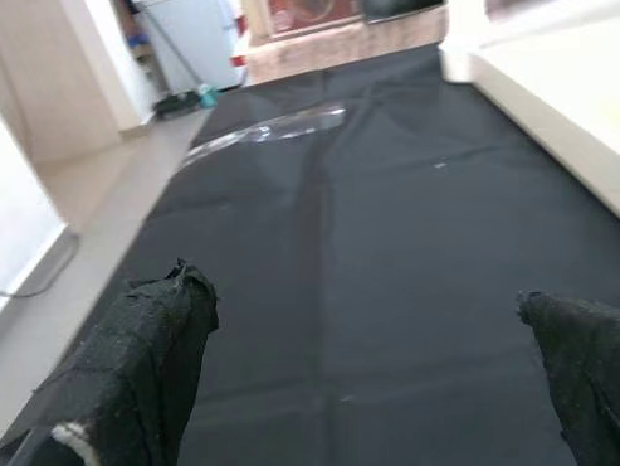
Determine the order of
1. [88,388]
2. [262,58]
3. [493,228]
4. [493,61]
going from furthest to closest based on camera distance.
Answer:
[262,58] > [493,61] > [493,228] > [88,388]

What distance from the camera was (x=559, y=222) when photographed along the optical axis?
0.919ft

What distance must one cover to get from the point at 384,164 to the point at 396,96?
0.151 m

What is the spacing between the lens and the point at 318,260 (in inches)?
12.27

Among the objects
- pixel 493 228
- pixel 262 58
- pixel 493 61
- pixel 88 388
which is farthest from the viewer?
pixel 262 58

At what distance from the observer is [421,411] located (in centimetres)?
20.2

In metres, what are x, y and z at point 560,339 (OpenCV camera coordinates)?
(0.044, 0.019, 0.086)

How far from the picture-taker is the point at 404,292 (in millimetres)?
267

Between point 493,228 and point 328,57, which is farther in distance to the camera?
point 328,57

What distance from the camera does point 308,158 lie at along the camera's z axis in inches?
17.43

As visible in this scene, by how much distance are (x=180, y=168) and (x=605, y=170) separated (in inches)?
14.44

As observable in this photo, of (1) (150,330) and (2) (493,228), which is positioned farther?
(2) (493,228)

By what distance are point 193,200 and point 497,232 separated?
0.809 ft

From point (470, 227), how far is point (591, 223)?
0.065 metres

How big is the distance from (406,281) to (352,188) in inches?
4.80

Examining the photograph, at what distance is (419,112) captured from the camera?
0.469 m

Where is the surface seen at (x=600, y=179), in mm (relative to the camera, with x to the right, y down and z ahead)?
(157, -29, 266)

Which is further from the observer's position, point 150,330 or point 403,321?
point 403,321

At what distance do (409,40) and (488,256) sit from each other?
74.2cm

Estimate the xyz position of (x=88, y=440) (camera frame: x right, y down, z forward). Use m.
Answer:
(-0.025, 0.024, 0.060)

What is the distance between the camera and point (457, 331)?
23.3cm

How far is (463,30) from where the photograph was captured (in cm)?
46.7

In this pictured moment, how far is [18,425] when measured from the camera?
0.061m
